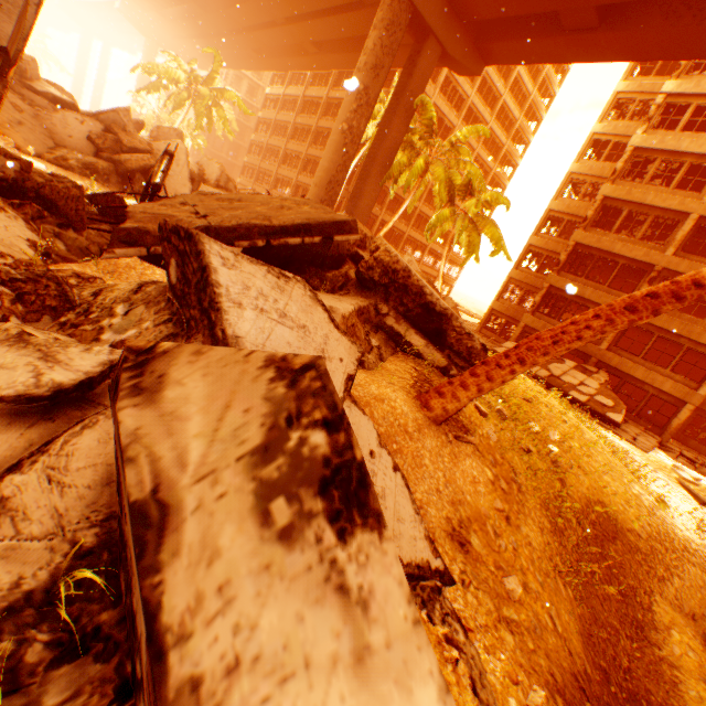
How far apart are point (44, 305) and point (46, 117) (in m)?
14.3

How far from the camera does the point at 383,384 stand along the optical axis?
5.09 m

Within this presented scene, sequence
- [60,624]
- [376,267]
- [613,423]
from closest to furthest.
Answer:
[60,624]
[376,267]
[613,423]

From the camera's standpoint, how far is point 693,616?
843 centimetres

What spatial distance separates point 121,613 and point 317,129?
46.2m

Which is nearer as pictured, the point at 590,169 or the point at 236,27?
the point at 590,169

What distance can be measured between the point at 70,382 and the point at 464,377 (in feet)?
14.2

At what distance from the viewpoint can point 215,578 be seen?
2.56ft

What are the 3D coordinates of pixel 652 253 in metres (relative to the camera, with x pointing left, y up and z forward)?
(-17.11, 5.70, 20.17)

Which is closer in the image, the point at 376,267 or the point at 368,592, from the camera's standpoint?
the point at 368,592

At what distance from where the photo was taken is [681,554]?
926 centimetres

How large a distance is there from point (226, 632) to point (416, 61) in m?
25.8

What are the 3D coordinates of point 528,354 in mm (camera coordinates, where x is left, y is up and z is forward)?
(-2262, -21, 4539)

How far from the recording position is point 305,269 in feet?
25.2

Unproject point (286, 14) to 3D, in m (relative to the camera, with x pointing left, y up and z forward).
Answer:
(5.21, 26.37, 27.53)

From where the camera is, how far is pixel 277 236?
5.54 metres

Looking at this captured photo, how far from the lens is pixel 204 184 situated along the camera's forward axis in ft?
64.0

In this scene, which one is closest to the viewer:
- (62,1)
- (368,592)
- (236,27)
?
(368,592)

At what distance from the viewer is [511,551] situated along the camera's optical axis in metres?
4.75

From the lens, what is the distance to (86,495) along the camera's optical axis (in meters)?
1.59

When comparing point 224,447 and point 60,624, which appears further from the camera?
point 60,624

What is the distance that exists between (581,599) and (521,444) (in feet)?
9.20

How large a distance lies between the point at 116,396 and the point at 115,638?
96 centimetres
